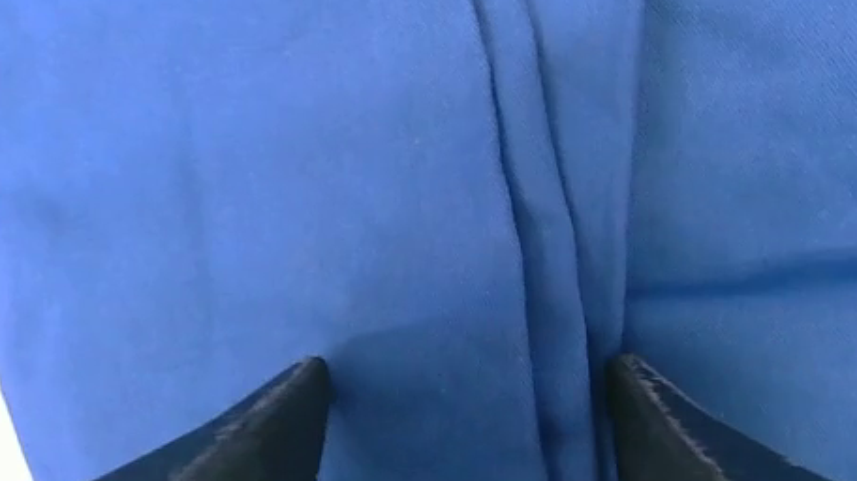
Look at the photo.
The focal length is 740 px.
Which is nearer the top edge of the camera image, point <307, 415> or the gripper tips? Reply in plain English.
The gripper tips are nearer the top of the camera image than point <307, 415>.

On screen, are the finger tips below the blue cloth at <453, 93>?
Yes.

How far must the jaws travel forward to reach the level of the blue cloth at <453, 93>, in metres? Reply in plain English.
To be level with the blue cloth at <453, 93>, the gripper must still advance 0.033 metres.

